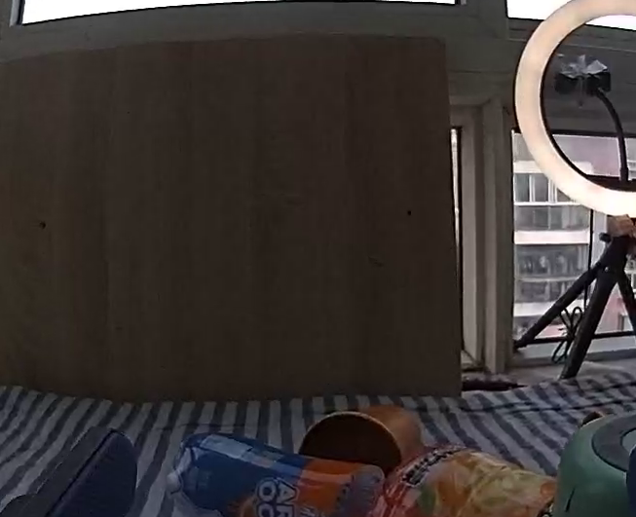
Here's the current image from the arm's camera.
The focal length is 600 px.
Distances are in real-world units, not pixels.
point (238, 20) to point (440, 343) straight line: 0.44 m
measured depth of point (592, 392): 0.56 m
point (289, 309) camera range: 0.63 m
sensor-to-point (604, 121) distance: 0.64 m
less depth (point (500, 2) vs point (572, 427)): Point (572, 427)
